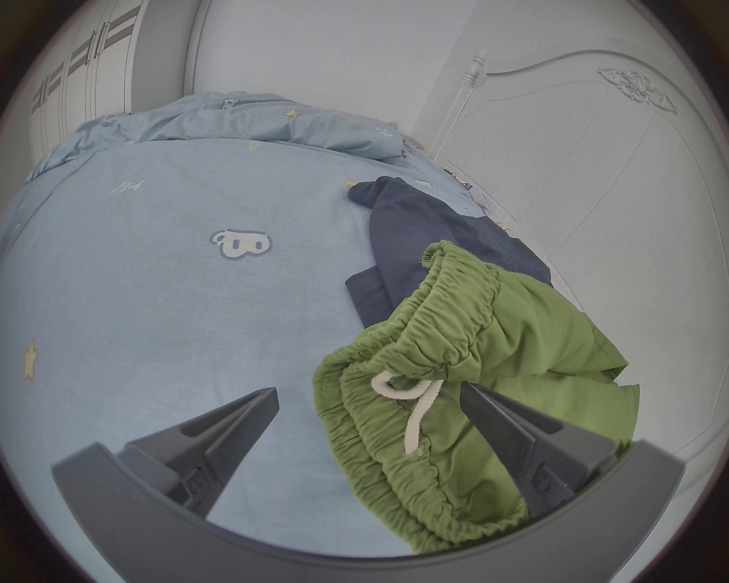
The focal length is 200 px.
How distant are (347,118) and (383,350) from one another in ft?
1.767

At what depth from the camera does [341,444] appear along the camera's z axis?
8.2 centimetres

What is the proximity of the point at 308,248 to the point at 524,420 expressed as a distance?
0.593ft

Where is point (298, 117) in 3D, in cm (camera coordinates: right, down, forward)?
(-13.8, -37.1, 32.0)

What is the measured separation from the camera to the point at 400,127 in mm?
1095

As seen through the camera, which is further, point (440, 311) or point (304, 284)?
point (304, 284)

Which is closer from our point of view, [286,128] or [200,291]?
[200,291]

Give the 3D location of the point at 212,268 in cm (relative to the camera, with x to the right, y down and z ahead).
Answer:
(-11.3, -1.8, 12.5)

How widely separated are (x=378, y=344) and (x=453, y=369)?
34mm

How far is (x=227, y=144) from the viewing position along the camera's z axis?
26.1cm

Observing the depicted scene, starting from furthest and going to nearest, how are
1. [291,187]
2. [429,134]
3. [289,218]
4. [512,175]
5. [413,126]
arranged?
[413,126], [429,134], [512,175], [291,187], [289,218]

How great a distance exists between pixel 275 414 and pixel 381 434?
53 mm

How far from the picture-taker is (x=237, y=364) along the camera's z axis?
9.6 cm

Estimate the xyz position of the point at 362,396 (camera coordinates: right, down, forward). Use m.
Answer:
(-0.001, 0.051, 0.089)

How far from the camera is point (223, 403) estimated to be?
3.22 inches

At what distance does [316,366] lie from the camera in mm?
113

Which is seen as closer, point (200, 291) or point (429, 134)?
point (200, 291)

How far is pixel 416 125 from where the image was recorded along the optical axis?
1.071 meters

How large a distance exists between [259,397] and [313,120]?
491mm

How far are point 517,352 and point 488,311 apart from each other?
0.098 feet

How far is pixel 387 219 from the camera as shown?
0.210 meters

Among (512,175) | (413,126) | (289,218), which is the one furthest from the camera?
(413,126)

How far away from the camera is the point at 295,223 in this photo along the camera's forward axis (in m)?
0.184
